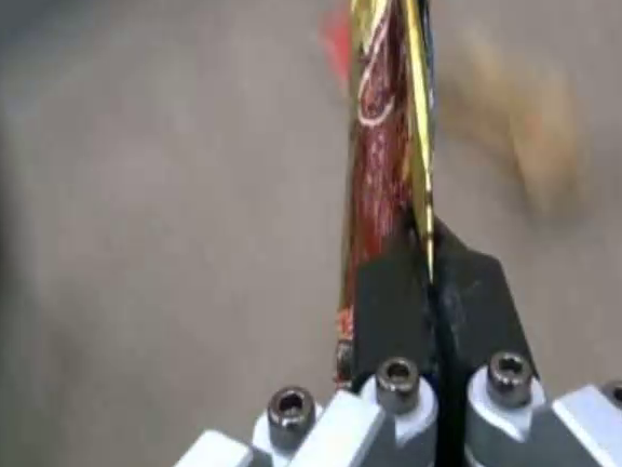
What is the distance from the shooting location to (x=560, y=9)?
2.151ft

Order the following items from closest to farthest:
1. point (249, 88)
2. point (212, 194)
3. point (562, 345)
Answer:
point (562, 345) → point (212, 194) → point (249, 88)

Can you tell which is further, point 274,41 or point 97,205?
point 274,41

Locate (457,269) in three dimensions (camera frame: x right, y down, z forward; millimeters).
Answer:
(34, 6, 118)

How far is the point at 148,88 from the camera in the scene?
0.75 meters

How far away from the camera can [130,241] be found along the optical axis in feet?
1.86

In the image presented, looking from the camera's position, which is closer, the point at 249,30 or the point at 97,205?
the point at 97,205

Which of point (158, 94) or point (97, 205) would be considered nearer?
point (97, 205)

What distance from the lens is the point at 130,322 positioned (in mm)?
500

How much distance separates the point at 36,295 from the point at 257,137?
0.844ft

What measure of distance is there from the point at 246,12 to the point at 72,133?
0.920 ft

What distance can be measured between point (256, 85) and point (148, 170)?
15.8 cm

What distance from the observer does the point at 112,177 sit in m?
0.64

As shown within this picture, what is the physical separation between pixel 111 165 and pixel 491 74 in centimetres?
44.4

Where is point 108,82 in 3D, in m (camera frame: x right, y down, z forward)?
(-0.281, -0.159, 0.775)

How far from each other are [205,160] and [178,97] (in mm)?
129

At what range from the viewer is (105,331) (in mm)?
501

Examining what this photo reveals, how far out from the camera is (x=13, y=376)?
1.623 feet

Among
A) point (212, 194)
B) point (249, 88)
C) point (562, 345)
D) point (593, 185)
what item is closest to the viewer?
point (562, 345)

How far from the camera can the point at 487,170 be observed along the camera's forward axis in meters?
0.51

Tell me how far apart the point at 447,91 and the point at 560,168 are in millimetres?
136

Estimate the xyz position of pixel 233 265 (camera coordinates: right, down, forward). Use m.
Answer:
(-0.072, 0.023, 0.515)

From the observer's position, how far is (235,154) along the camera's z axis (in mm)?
617
